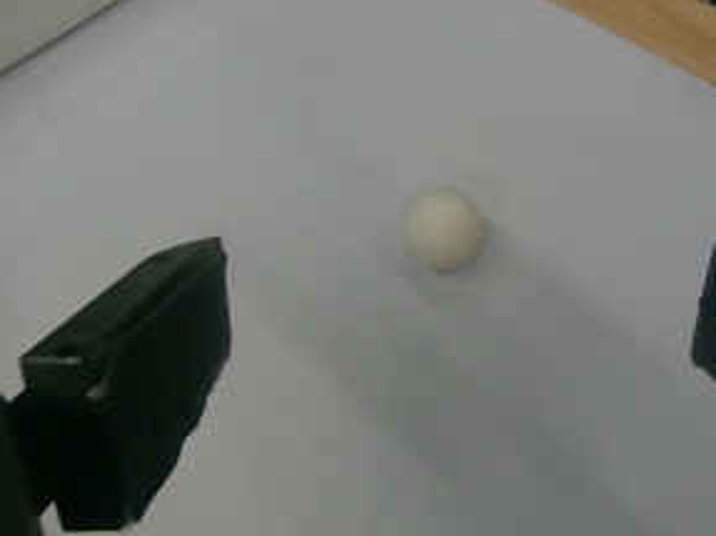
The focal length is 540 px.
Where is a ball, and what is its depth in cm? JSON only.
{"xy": [445, 228], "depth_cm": 25.0}
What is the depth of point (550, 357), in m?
0.257
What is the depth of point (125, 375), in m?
0.063
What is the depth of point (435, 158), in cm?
31.1
